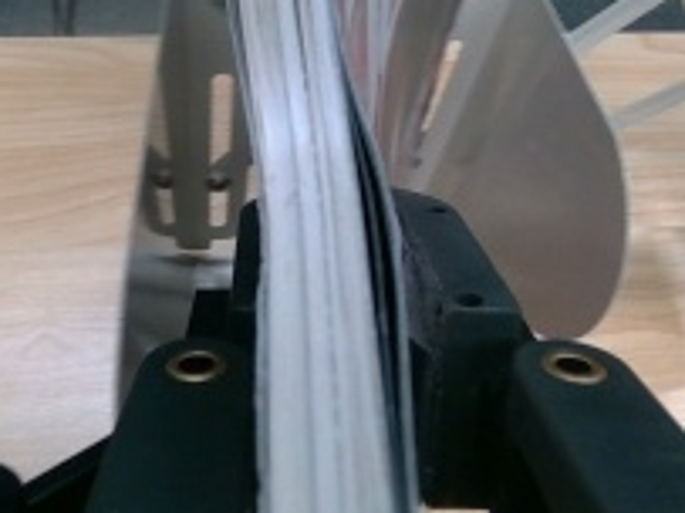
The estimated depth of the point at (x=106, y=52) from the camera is 377 millimeters.
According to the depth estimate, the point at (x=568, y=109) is 208 millimeters from the camera.
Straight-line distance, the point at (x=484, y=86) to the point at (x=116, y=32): 1100 millimeters.
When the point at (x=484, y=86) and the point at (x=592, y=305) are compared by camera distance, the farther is the point at (x=484, y=86).
